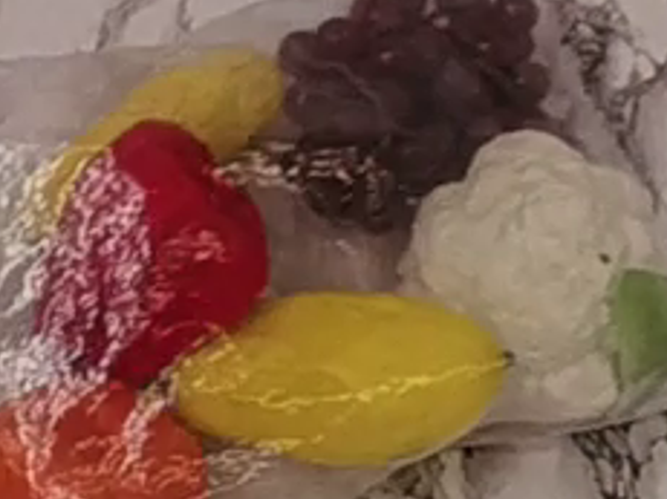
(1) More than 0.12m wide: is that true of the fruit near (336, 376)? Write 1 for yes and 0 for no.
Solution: 0
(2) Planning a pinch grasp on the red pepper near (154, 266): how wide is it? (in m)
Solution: about 0.079m
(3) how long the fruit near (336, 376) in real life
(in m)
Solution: about 0.109m
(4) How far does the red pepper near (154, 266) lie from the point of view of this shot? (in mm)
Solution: about 315mm
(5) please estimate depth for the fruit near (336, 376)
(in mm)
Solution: about 320mm
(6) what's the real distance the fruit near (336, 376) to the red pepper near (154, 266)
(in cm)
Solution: about 7.0cm
